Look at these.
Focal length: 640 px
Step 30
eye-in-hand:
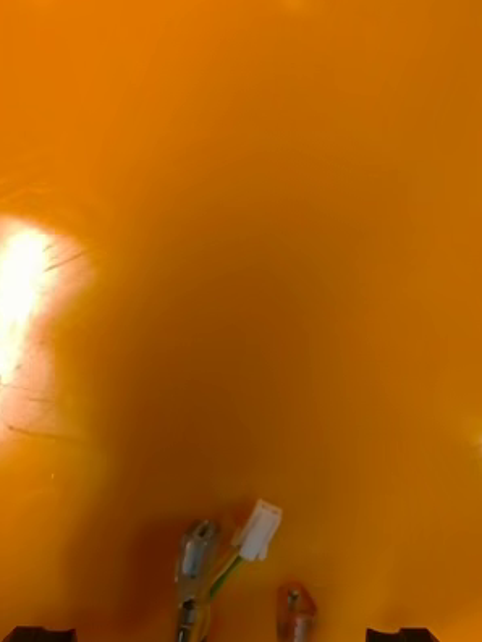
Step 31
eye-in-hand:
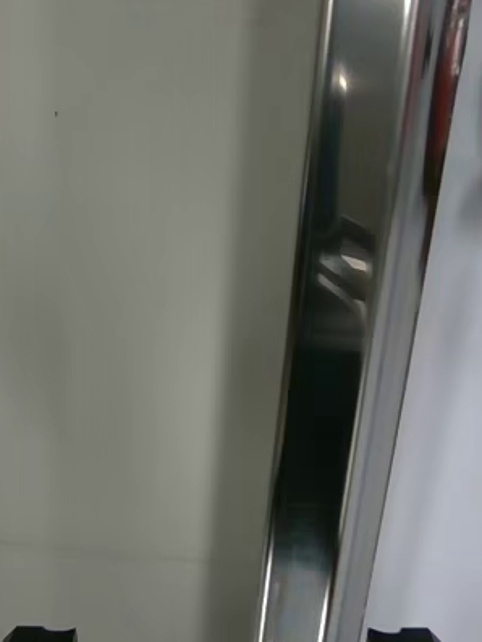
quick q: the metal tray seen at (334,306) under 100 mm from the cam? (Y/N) Y.
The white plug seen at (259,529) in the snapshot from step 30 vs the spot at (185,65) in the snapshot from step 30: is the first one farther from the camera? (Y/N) Y.
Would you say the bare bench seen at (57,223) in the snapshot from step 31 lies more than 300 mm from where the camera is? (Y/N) N.
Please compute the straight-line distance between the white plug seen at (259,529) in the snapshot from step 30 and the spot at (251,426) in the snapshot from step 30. It's about 17 mm.
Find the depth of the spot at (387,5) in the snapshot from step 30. Looks like 74 mm.
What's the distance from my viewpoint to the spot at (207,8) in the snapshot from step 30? Close to 74 mm.
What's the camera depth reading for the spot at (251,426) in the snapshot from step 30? That's 95 mm.
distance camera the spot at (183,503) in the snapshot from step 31 About 134 mm from the camera.
